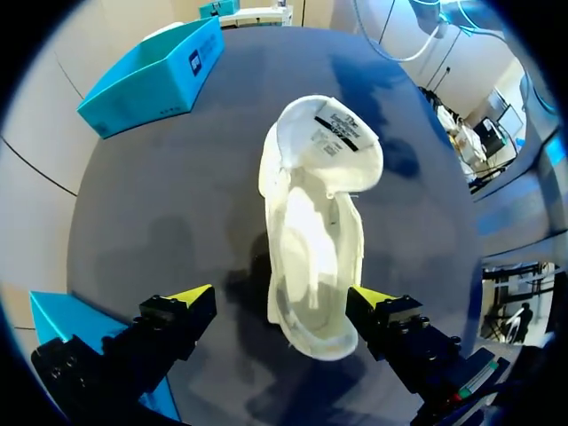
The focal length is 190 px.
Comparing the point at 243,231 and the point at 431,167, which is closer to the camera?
the point at 243,231

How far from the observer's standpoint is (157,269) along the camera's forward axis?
22.2 cm

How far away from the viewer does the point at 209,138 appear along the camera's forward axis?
28.5 cm

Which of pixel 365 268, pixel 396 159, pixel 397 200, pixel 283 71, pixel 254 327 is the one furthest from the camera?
pixel 283 71

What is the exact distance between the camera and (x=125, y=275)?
21.4 cm

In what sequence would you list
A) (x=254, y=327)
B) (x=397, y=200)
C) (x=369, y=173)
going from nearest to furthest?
(x=369, y=173)
(x=254, y=327)
(x=397, y=200)

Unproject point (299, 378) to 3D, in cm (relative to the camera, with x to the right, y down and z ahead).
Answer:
(2.4, 21.8, 18.4)

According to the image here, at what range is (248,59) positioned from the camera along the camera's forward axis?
0.371 m

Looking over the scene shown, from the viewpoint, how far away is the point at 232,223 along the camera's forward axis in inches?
9.61

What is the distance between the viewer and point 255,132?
0.947 ft

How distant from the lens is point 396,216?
25.2 centimetres

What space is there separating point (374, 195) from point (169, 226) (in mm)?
310

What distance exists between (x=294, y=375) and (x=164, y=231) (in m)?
0.275

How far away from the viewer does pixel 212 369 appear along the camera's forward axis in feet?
0.602

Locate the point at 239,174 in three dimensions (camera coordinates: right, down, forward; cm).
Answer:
(-6.2, -6.3, 26.5)

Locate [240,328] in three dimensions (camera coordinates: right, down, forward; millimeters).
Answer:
(-52, 141, 205)

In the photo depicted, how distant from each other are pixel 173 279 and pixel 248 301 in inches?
4.36

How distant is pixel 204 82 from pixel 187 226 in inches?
13.98

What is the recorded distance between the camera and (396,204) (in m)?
0.257

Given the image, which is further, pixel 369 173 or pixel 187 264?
pixel 187 264

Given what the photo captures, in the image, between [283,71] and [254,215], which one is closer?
[254,215]

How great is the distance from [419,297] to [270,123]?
14.92 inches

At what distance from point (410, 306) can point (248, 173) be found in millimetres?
252
